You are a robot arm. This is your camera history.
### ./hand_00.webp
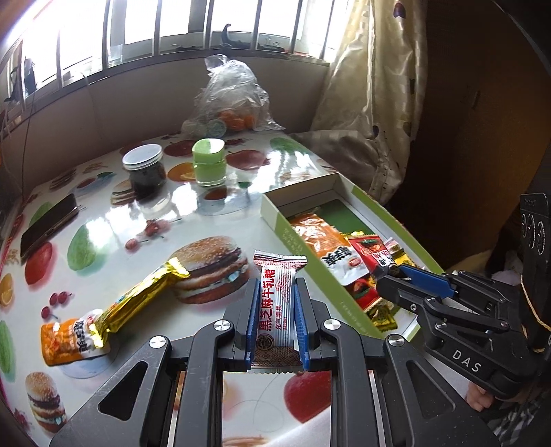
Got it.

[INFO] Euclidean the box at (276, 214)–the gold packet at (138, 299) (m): 0.180
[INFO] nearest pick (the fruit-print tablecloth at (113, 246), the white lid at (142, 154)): fruit-print tablecloth
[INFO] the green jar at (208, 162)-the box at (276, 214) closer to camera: box
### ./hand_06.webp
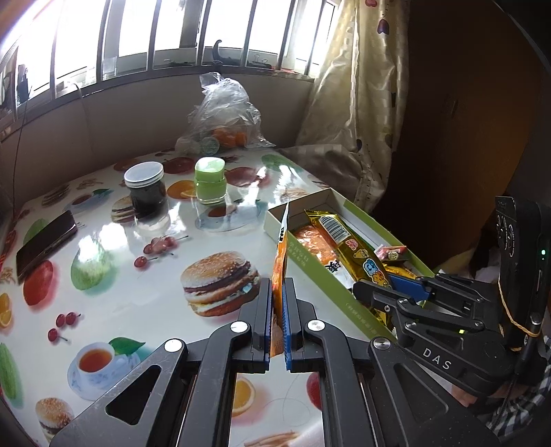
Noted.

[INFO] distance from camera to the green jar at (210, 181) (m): 0.315
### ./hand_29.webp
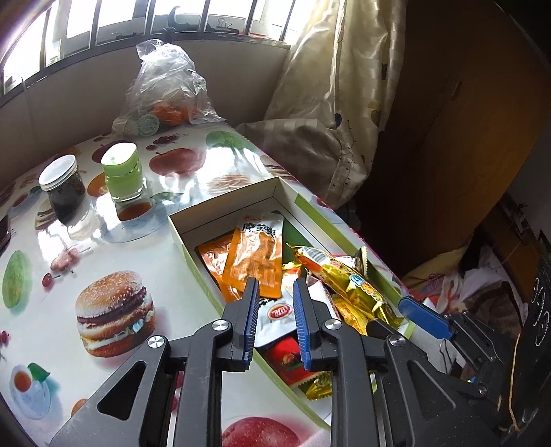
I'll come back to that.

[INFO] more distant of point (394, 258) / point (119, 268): point (394, 258)
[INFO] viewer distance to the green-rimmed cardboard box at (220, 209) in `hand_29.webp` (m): 0.233
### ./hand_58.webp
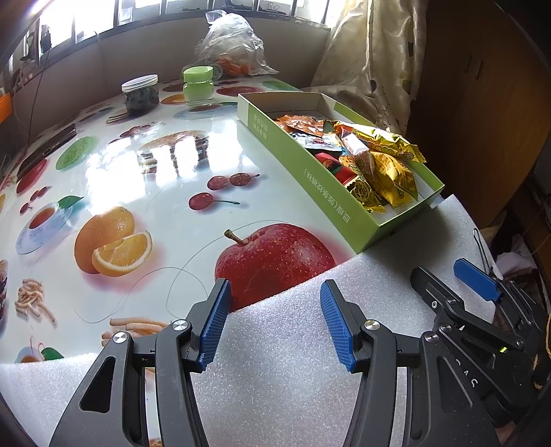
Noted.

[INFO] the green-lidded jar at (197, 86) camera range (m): 0.272
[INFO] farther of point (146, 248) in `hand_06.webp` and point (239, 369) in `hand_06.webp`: point (146, 248) in `hand_06.webp`
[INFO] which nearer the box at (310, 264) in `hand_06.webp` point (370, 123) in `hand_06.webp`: box at (310, 264) in `hand_06.webp`
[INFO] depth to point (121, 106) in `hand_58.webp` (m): 0.303
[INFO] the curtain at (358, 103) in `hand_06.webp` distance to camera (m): 0.561
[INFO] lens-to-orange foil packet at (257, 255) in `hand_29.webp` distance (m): 0.206
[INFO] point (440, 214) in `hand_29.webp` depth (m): 0.665
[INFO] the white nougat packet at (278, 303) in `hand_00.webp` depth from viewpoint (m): 0.108
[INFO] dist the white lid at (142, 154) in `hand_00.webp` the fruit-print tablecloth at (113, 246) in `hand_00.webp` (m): 0.152
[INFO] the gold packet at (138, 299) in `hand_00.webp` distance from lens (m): 0.167
